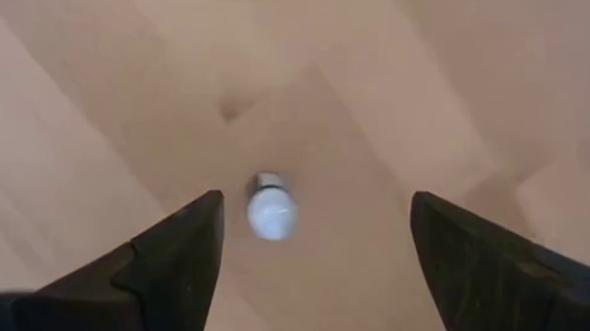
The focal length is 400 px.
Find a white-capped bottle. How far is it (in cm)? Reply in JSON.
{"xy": [272, 209], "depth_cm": 14.4}
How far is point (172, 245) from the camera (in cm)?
7.0
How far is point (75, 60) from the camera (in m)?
0.162
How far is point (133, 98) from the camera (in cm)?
16.7
